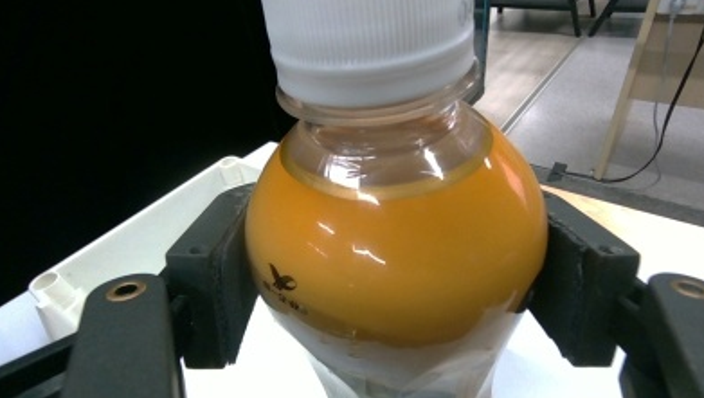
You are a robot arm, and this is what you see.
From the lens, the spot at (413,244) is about 6.5 centimetres away.
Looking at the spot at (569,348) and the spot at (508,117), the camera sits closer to the spot at (569,348).
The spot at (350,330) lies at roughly 6.9 centimetres from the camera.
